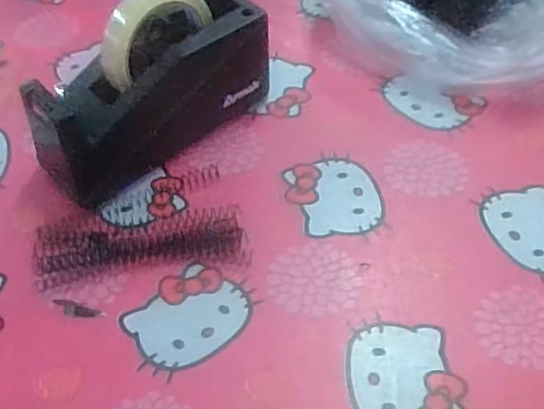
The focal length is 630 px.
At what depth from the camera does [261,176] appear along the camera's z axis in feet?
1.76

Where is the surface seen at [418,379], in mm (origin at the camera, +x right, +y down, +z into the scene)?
(97, 116, 416)

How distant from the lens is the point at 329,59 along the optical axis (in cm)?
62.8

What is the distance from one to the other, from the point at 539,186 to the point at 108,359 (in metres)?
0.36

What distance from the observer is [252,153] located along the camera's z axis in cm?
55.4

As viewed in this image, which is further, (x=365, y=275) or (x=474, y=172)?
(x=474, y=172)

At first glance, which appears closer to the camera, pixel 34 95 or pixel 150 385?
pixel 150 385

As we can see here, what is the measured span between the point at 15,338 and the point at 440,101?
416mm

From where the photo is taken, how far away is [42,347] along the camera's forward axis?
1.430ft

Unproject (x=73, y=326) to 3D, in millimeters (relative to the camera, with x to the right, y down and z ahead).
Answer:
(-142, 88, 446)

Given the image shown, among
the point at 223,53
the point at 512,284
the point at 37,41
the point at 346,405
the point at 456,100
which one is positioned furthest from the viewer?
the point at 37,41

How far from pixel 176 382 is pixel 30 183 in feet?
0.76

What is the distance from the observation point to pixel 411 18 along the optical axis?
1.890 feet

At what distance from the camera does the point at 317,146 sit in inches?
21.89

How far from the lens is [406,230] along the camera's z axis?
496 mm

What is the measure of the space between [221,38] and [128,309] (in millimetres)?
234

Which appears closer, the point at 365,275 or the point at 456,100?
the point at 365,275

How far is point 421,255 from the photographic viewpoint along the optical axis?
48.1 centimetres

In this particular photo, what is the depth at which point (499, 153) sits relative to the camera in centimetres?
54.5

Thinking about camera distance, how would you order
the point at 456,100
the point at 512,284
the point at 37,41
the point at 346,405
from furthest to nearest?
the point at 37,41
the point at 456,100
the point at 512,284
the point at 346,405

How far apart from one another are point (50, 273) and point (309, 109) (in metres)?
0.27

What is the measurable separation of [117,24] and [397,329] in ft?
1.04

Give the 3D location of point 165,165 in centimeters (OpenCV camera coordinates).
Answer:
(-9.2, -3.3, 53.8)
